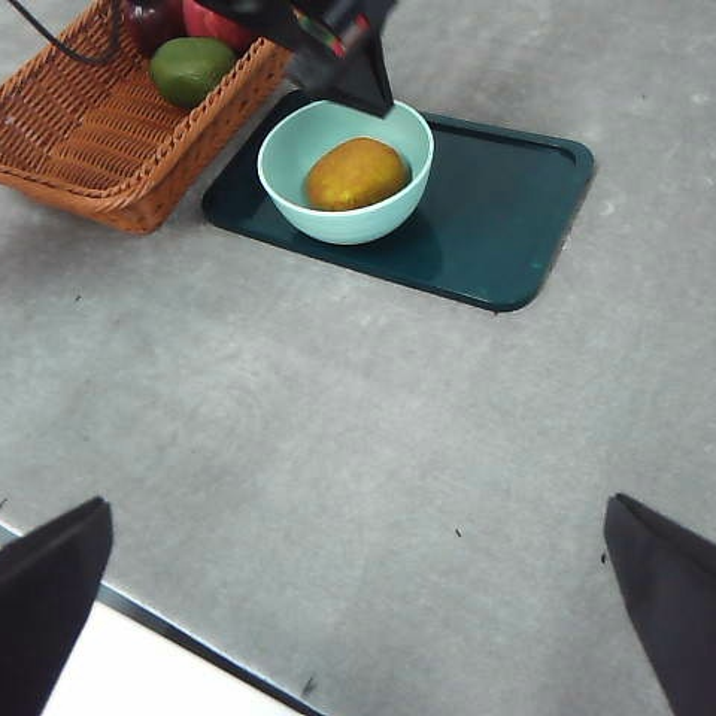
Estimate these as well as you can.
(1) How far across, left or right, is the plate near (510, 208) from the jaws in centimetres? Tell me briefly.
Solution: Roughly 11 centimetres to the right for the plate.
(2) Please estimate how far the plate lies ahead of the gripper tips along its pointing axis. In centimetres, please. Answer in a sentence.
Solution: The plate is 38 centimetres ahead.
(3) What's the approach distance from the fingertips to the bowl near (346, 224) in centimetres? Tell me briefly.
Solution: 33 centimetres more.
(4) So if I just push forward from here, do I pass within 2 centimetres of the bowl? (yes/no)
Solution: Yes
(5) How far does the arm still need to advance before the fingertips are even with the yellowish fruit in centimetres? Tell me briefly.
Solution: 37 centimetres or so.
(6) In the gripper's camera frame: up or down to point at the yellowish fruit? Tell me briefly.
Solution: Up, toward the yellowish fruit.
